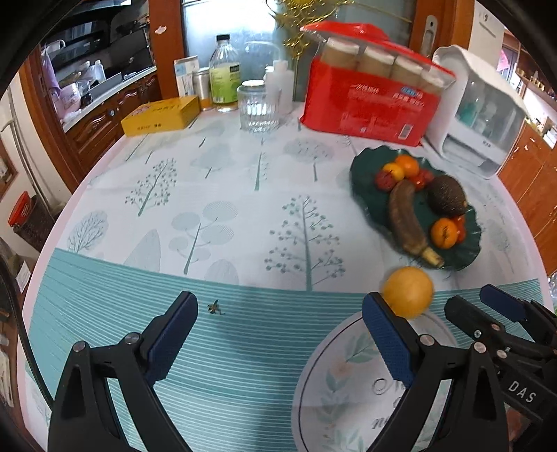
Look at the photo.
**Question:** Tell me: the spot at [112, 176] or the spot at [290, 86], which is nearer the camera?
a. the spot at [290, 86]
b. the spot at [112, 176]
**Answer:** b

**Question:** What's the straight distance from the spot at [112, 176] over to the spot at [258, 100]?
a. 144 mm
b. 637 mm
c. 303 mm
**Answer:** c

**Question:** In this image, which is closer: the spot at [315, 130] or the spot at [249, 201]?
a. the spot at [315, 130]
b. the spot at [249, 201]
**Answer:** b

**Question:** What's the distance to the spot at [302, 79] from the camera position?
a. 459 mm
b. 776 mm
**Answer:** a

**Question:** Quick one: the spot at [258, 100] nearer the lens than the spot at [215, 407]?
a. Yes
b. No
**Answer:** b

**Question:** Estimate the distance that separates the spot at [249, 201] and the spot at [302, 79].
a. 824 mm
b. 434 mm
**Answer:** b

